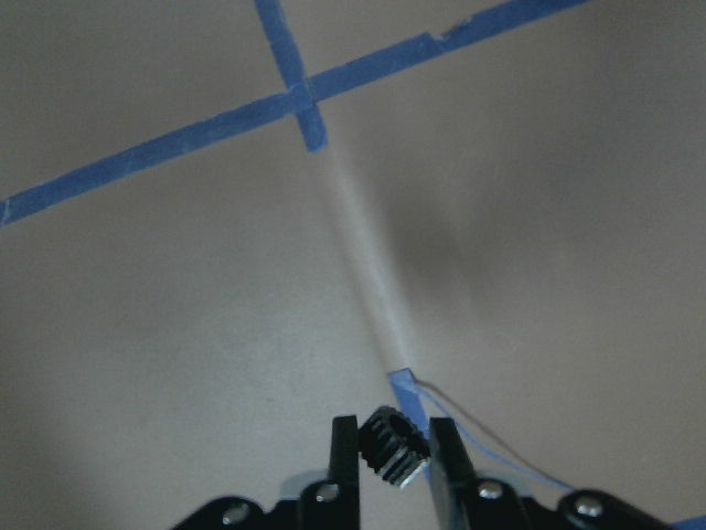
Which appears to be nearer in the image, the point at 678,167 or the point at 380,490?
the point at 678,167

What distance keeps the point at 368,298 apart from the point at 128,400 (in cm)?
12.4

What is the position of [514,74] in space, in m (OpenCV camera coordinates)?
(0.061, -0.073, 0.197)

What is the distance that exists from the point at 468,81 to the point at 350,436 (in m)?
0.14

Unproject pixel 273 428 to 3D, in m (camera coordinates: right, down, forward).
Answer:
(-0.038, 0.076, 0.240)

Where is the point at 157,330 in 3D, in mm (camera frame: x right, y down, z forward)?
(-90, 30, 232)

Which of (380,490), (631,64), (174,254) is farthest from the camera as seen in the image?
(380,490)

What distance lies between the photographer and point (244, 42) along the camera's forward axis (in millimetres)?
201

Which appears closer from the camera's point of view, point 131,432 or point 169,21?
point 169,21

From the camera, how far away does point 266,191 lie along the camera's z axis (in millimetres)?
214

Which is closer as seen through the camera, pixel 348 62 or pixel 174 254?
pixel 348 62

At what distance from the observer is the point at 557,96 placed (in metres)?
0.20

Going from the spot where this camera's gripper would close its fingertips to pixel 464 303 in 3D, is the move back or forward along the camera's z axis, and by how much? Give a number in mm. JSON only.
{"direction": "forward", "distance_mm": 59}

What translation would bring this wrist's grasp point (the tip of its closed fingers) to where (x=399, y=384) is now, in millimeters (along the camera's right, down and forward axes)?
(8, -4, 70)

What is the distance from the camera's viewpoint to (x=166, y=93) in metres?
0.21

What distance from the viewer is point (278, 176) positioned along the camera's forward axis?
0.21 m

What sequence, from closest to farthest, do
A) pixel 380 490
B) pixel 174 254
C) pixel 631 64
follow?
pixel 631 64 < pixel 174 254 < pixel 380 490

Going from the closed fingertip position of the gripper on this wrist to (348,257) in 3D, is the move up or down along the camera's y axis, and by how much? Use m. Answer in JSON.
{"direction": "up", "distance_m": 0.061}

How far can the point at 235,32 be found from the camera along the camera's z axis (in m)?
0.20

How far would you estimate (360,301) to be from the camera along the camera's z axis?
222mm

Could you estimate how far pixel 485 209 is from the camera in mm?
210

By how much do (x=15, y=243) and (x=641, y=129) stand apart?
267 mm

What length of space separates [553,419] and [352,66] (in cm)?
17.4

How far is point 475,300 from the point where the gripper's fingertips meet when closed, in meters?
0.08

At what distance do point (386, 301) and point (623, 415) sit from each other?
11.7 centimetres

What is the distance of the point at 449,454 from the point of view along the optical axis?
133 mm

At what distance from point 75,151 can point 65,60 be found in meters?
0.04
